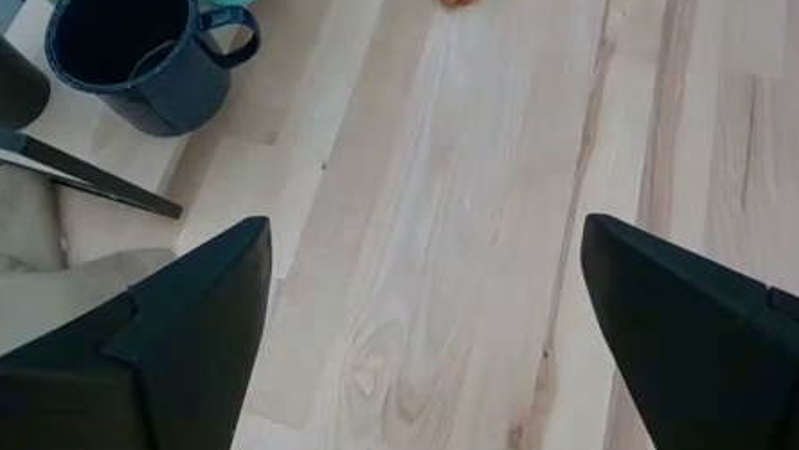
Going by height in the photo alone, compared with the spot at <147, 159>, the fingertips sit lower.
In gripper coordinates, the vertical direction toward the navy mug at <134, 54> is down.
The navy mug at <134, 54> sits 40 cm from the gripper's fingertips.
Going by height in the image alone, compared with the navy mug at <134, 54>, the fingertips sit lower.
